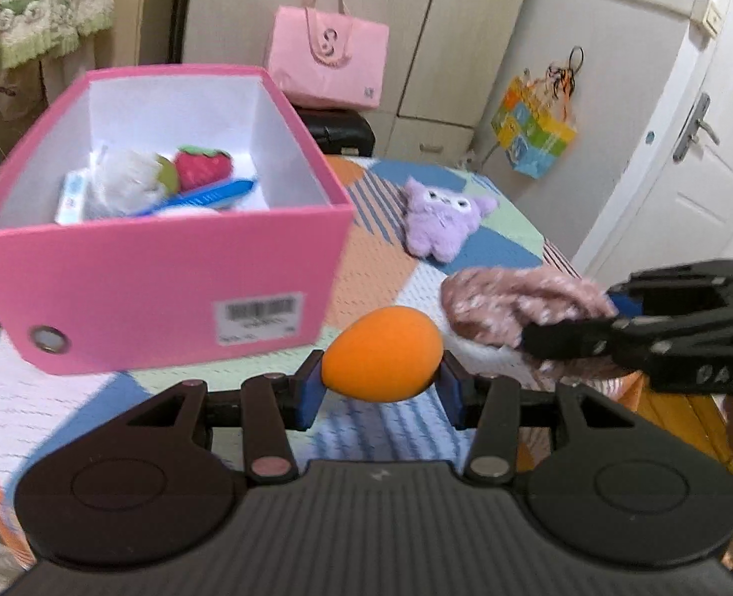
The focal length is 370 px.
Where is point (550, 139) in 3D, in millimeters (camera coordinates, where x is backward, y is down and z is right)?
(-854, -421, 495)

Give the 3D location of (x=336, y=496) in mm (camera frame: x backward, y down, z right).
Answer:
(-54, 32, -5)

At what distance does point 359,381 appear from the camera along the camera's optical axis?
13.3 centimetres

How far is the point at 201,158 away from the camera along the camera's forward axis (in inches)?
12.13

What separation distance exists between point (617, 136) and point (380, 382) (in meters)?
0.957

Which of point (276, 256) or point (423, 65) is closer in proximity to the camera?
point (276, 256)

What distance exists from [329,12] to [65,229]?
980 mm

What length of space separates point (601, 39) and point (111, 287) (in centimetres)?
117.1

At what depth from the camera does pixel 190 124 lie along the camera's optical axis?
1.141 feet

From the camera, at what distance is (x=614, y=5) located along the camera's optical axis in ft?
1.983

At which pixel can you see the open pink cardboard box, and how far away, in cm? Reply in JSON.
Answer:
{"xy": [174, 271], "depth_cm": 15.5}

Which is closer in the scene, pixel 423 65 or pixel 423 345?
pixel 423 345

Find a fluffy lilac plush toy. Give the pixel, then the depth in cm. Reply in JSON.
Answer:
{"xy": [442, 220], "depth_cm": 34.0}

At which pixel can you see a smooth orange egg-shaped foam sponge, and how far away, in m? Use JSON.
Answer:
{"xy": [381, 355], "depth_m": 0.130}

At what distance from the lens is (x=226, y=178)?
0.328 meters

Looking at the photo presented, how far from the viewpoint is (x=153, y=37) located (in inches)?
32.22

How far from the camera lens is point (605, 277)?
100.3 cm

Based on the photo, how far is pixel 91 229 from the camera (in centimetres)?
12.1

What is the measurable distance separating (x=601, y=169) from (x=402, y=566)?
102.2 cm

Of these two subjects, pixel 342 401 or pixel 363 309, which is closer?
pixel 342 401
